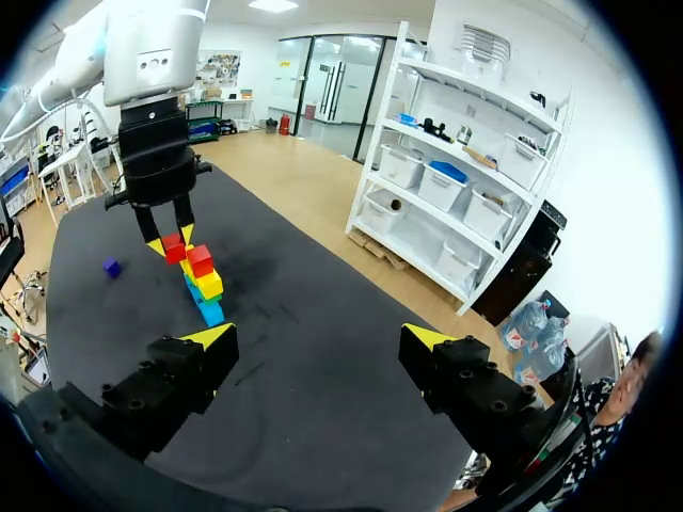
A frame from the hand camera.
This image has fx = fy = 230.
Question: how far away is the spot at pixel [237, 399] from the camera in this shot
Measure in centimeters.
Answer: 23.9

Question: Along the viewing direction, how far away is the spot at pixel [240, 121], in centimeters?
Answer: 368.8

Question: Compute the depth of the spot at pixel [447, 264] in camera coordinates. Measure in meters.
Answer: 1.365

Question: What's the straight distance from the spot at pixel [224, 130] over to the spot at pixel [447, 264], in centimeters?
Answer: 423.6

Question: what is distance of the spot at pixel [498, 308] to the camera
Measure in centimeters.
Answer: 124.4

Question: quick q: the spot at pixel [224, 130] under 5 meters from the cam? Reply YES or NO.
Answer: YES

